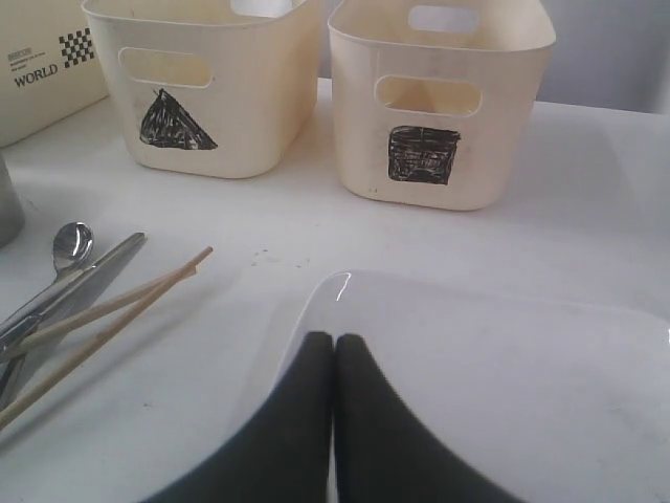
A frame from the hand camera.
Lateral shift needed to align the end effector with the white plate at <545, 392>, in centimeters?
Answer: My estimate is 13.0 cm to the right.
The round steel mug at <17, 220>: left or right of the hand?
Answer: My answer: left.
Could you estimate how far the white plate at <545, 392> is from the camera, in centimeters?
Answer: 31.3 cm.
